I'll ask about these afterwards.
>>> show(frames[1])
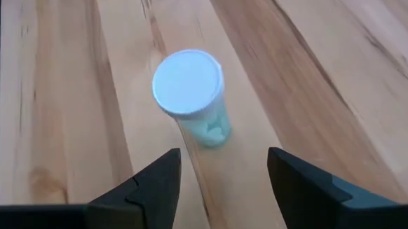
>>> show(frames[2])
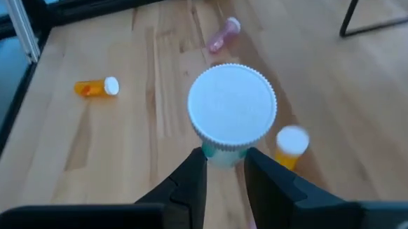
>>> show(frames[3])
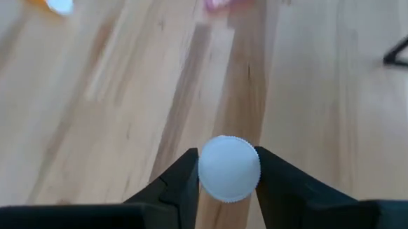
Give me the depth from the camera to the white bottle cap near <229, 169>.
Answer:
~9.0 centimeters.
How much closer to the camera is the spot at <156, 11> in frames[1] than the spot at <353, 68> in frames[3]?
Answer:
4.7 centimeters.
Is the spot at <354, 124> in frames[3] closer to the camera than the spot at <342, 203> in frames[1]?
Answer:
No.
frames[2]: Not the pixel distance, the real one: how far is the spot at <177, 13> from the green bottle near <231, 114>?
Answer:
~42.8 centimeters.
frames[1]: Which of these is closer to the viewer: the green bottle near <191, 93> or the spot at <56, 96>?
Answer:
The green bottle near <191, 93>.
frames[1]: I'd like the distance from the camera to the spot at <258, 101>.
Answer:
~14.1 centimeters.
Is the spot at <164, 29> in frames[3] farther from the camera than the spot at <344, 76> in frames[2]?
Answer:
No.
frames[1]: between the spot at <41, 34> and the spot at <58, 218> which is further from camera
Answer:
The spot at <41, 34>.
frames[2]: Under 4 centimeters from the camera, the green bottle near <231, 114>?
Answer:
No.
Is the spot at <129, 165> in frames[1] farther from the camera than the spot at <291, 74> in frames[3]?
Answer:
No.
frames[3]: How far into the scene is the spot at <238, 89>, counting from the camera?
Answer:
~22.4 centimeters.
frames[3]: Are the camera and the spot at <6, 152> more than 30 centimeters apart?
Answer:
No.
